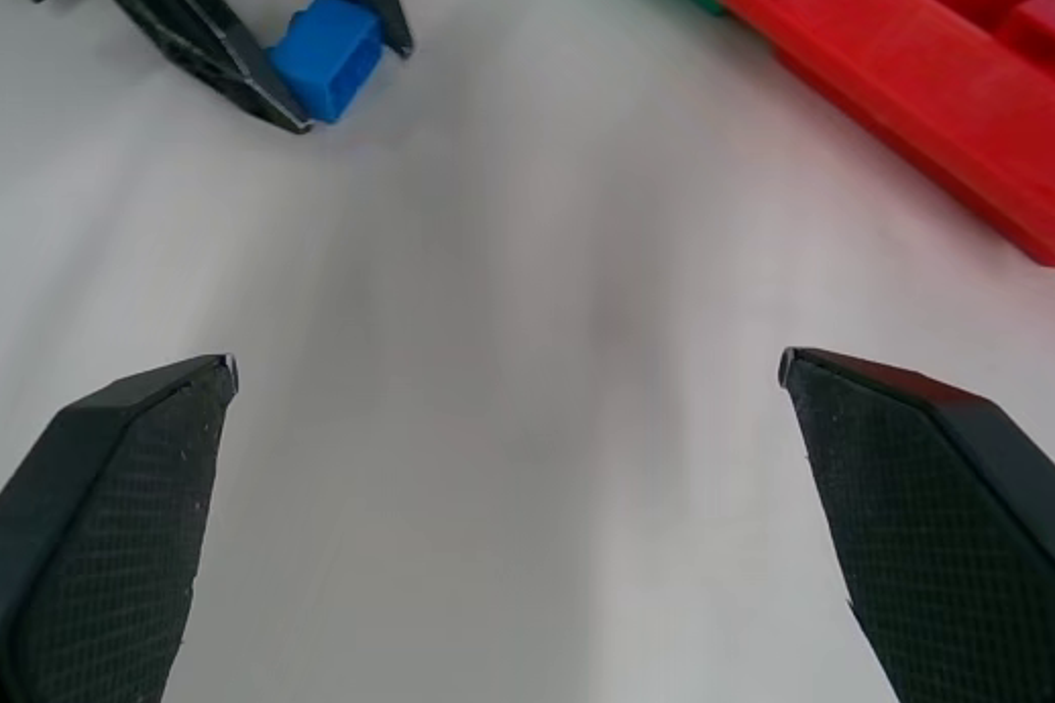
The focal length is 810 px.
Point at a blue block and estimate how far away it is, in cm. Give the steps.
Location: (326, 58)
Edges: (289, 26), (363, 80)
Size in the image = √((363 − 289)² + (80 − 26)²) = 92 px
Real size ≈ 2.3 cm
Distance from the camera = focal length × real size / size in the image = 810 × 2.3 / 92 = 20.2 cm
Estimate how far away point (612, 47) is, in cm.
24.0
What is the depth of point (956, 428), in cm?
7.1
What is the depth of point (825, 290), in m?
0.203
